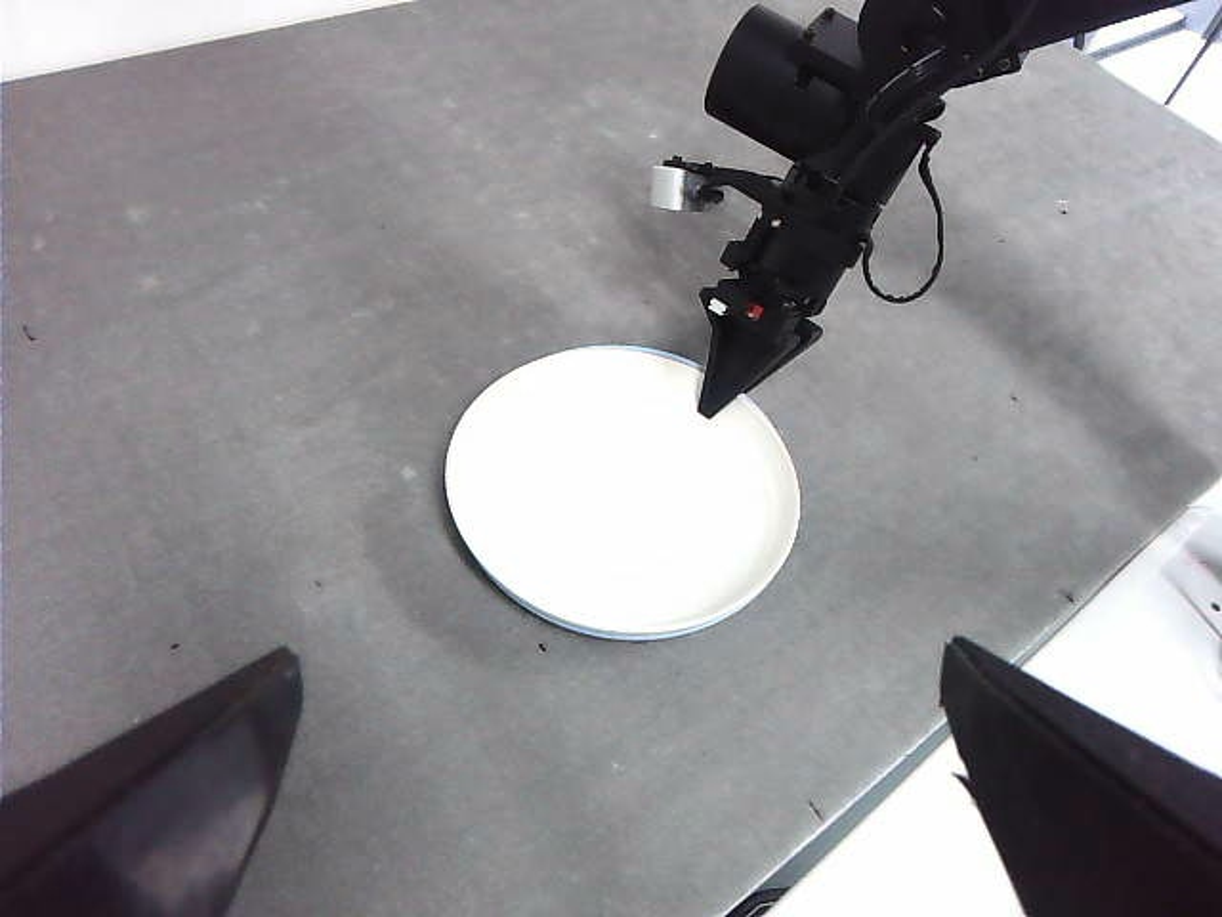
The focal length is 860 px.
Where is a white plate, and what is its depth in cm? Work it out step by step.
Pixel: (634, 516)
Edges: (463, 413), (778, 570)
Size in the image = sqrt((778 - 463)^2 + (570 - 413)^2) = 352 px
Physical size: about 20.3 cm
Distance from the camera = focal length * physical size / size in the image = 860 * 20.3 / 352 = 49.6 cm
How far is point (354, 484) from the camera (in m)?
0.502
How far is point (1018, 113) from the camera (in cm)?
86.9
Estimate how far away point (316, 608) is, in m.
0.453
